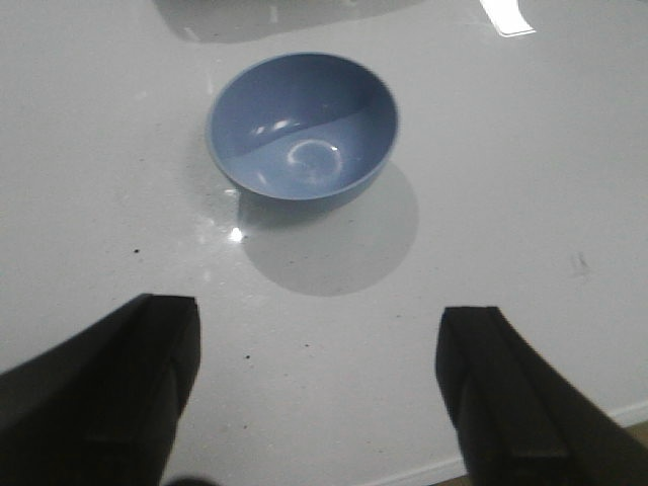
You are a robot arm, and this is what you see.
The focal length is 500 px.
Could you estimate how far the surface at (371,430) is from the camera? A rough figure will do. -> 29 centimeters
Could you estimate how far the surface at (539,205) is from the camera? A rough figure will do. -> 37 centimeters
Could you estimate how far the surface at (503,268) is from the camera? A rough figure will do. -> 34 centimeters
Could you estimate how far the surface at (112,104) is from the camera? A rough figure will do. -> 44 centimeters
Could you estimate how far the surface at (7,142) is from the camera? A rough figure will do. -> 43 centimeters
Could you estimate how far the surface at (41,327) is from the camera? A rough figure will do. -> 34 centimeters
